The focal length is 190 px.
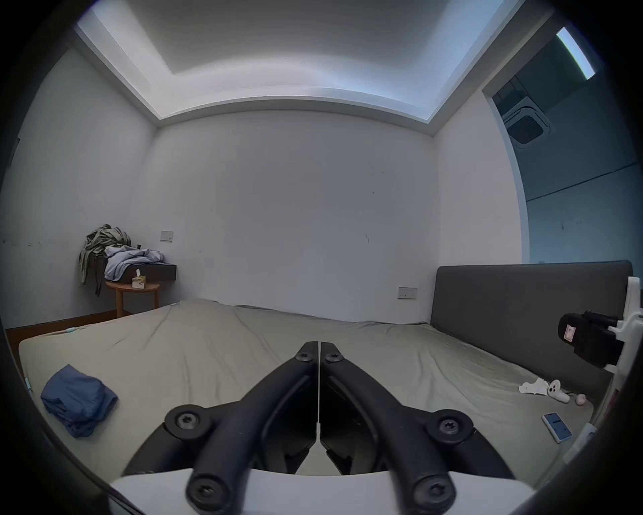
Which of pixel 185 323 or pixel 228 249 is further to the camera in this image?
pixel 228 249

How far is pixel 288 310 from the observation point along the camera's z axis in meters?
1.43

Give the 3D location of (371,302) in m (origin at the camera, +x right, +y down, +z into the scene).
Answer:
(0.395, 0.348, 1.452)

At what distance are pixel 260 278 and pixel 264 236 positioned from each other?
32.9 cm

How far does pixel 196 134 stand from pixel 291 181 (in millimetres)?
1284

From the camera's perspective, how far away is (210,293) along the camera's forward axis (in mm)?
1412

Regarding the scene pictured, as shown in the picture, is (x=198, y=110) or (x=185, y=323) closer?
(x=185, y=323)

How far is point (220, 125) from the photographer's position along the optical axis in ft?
4.81

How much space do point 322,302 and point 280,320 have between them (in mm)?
369

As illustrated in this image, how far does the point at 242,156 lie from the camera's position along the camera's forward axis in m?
1.46

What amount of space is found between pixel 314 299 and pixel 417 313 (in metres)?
0.89

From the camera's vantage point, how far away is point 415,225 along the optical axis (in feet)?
4.89

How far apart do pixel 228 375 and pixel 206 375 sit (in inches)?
3.01

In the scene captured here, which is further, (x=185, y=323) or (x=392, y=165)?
(x=392, y=165)

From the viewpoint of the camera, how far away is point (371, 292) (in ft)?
4.77

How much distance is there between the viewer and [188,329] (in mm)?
766

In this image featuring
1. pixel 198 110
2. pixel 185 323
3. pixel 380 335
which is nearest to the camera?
pixel 185 323

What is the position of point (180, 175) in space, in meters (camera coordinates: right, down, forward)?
(-1.399, -0.821, 1.431)

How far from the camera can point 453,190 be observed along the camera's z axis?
4.282 ft

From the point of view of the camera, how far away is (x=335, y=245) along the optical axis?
4.795ft

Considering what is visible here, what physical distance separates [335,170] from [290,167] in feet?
1.23

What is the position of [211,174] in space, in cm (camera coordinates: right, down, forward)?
(-100.8, -77.0, 144.7)

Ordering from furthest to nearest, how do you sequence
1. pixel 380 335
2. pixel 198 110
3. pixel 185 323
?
pixel 198 110
pixel 380 335
pixel 185 323
